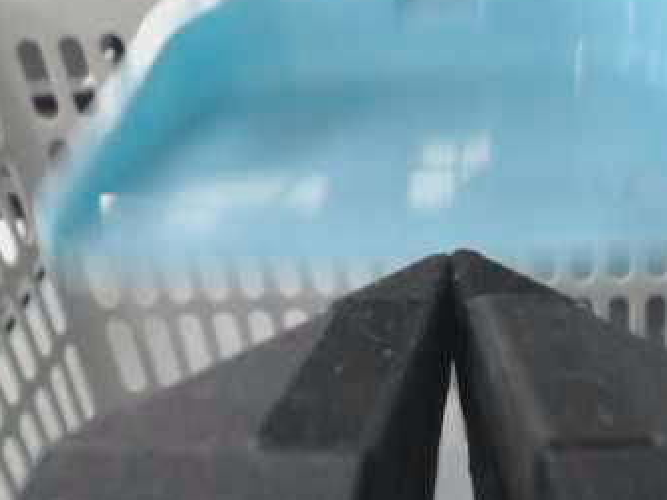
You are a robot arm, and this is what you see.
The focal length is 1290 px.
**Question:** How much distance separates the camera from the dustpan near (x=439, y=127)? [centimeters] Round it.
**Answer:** The dustpan near (x=439, y=127) sits about 28 cm away.

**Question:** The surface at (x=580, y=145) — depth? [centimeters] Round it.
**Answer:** 27 cm.

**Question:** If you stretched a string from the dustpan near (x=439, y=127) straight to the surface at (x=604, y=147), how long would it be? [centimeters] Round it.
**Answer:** It's about 4 cm.

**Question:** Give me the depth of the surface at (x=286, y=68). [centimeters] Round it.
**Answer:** It's 30 cm away.

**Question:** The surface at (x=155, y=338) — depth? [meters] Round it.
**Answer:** It's roughly 0.49 m from the lens.

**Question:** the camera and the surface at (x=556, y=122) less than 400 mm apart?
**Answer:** Yep.

